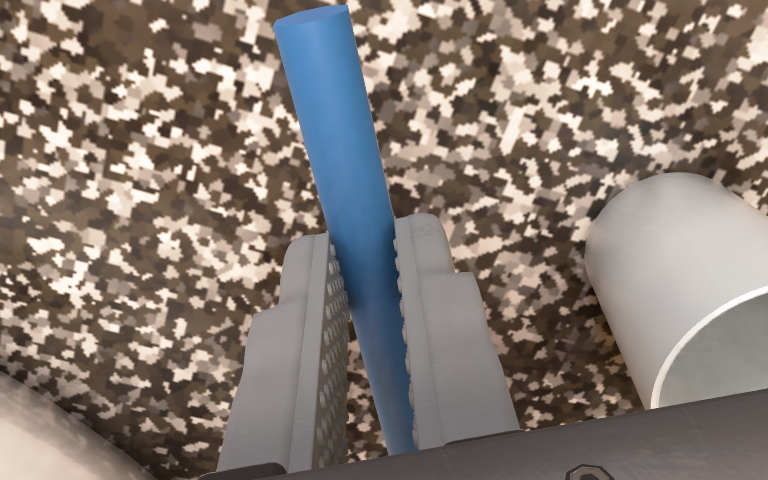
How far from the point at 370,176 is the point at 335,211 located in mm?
11

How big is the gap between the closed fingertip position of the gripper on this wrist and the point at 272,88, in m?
0.08

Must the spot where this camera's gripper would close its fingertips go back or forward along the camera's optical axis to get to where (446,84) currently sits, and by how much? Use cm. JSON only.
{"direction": "forward", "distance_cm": 5.7}

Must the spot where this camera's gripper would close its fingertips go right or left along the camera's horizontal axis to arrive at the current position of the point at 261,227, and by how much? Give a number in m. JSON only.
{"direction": "left", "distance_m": 0.039}

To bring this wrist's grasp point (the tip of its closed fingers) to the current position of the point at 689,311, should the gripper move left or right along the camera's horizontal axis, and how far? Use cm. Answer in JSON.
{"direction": "right", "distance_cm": 7.9}

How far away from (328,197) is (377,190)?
0.035 feet

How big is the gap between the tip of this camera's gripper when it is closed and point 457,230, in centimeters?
8.7

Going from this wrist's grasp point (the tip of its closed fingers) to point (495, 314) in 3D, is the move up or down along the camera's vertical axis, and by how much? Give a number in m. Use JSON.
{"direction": "down", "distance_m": 0.023}

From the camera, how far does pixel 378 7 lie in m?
0.21

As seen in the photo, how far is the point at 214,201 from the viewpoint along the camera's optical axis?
0.24 metres

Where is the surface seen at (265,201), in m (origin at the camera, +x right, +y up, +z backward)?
(-0.040, 0.013, -0.239)

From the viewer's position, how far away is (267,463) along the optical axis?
0.307ft

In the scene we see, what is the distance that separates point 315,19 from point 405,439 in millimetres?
107

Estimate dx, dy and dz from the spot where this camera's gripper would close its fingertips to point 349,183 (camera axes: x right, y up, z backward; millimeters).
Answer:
(-4, 17, 17)

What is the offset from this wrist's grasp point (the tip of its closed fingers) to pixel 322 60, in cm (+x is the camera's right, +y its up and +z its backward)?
(-0.9, 4.0, 2.9)

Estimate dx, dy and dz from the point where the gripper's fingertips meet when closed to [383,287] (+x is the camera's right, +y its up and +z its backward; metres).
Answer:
(0.003, -0.006, 0.005)

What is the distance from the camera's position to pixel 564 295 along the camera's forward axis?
0.26m

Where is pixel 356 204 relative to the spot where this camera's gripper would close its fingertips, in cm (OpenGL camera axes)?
(-0.3, 1.3, 1.5)

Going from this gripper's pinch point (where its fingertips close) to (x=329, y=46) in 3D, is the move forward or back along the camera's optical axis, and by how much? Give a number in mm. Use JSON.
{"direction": "back", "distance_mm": 30}

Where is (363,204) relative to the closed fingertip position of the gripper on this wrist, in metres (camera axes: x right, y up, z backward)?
(-0.001, 0.013, 0.015)
